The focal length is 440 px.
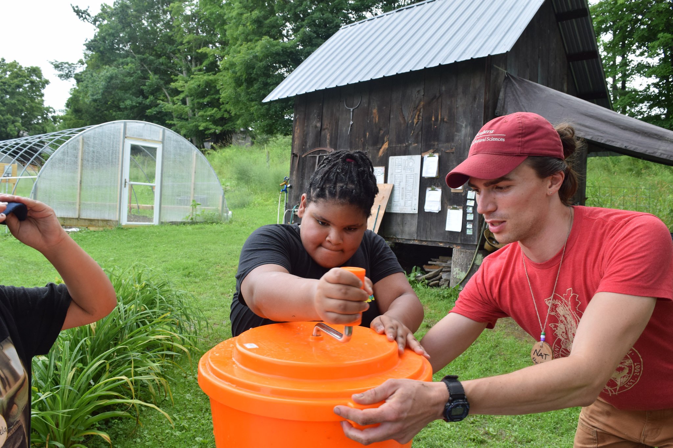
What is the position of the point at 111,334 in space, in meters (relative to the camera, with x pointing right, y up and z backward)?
(-1.72, -0.85, -3.38)

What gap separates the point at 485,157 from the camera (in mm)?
1665

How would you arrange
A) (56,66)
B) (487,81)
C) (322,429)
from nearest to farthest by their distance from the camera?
(322,429)
(487,81)
(56,66)

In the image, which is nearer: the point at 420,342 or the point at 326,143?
the point at 420,342

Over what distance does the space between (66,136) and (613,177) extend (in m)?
16.7

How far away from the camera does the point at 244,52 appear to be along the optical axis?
16375 millimetres

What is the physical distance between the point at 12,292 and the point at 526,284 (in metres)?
1.96

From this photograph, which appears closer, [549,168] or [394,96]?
[549,168]

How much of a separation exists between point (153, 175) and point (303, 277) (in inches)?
480

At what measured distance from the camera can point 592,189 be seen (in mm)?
10688

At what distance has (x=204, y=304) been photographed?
5.89 m

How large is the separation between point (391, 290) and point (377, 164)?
575 centimetres

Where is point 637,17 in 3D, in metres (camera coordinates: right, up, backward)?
(9.41, 6.47, -13.82)

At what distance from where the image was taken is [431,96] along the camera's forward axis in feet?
22.2

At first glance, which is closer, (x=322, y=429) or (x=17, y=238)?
(x=322, y=429)

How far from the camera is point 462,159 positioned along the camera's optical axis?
6.43 meters

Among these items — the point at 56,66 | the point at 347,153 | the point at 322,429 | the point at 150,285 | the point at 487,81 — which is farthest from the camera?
the point at 56,66

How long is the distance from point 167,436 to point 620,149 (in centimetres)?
524

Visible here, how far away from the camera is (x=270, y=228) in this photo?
177cm

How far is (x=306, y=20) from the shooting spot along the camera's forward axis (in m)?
17.0

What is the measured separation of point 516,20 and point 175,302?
5873mm

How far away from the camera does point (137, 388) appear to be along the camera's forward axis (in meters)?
3.32

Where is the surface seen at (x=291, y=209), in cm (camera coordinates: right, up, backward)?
(-89, 28, -874)
